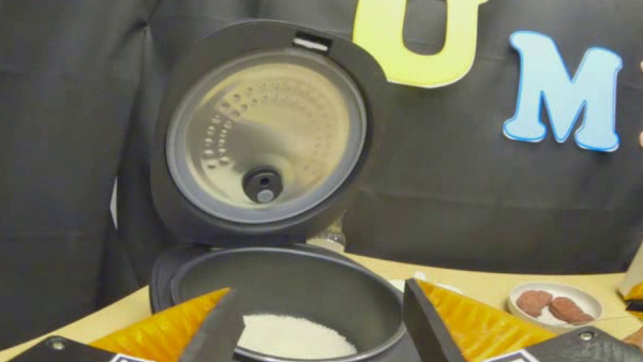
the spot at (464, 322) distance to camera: 10.8cm
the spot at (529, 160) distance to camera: 74.8cm
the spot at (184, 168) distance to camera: 31.3cm
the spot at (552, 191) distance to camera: 75.2cm
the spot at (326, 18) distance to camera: 74.6cm
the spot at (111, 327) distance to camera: 34.3cm
